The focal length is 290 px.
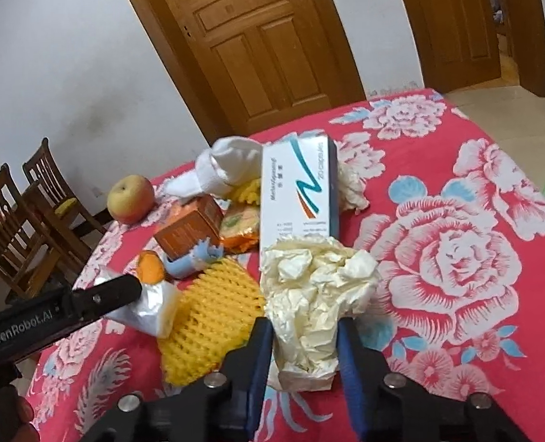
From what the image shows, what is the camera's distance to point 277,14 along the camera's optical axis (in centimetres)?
138.9

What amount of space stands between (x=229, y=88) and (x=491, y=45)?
1.90 metres

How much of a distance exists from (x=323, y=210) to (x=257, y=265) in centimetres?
7.1

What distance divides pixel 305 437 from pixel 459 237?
0.15 meters

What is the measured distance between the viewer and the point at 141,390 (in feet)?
0.56

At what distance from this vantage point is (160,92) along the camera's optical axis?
5.129 feet

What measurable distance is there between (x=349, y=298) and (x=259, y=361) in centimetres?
4.6

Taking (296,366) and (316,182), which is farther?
(316,182)

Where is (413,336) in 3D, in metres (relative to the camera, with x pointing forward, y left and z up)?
(0.128, -0.071, -0.058)

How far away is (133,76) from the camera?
1.49 m

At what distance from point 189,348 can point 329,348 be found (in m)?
0.10

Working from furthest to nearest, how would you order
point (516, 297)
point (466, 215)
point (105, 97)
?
point (105, 97) → point (466, 215) → point (516, 297)

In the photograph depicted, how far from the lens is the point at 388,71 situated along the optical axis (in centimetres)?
136.4

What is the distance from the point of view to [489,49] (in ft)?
4.60

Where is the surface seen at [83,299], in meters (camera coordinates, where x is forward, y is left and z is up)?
(0.127, 0.101, -0.038)

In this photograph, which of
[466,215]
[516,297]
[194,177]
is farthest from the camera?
[194,177]

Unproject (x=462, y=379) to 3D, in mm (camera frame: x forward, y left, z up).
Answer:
(99, -87, -72)

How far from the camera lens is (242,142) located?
21.9 cm

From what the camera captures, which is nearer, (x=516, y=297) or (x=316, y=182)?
(x=516, y=297)

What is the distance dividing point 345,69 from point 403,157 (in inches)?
55.23

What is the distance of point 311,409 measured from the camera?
0.12 meters

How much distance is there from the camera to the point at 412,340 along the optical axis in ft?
0.41

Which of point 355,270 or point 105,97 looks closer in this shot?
point 355,270
